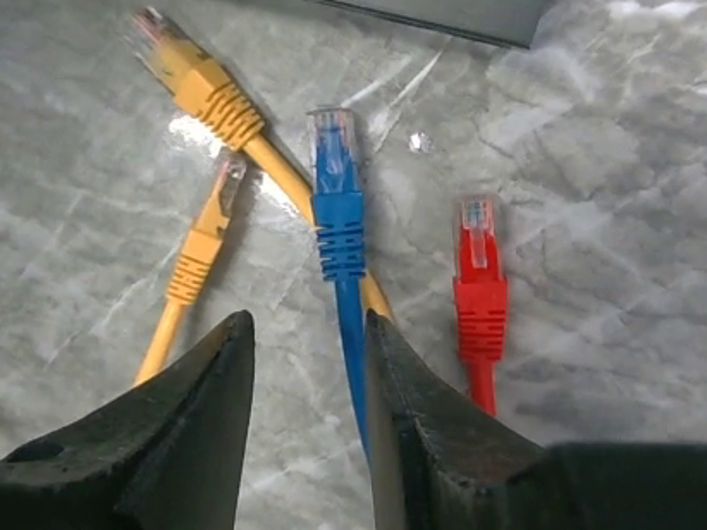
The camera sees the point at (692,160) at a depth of 16.1 cm.
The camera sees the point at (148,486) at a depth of 7.2 cm.
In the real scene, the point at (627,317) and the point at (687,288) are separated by 1.6 cm, point to point.
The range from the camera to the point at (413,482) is 7.2 cm.
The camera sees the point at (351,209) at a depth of 16.8 cm.
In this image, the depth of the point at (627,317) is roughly 17.4 cm.
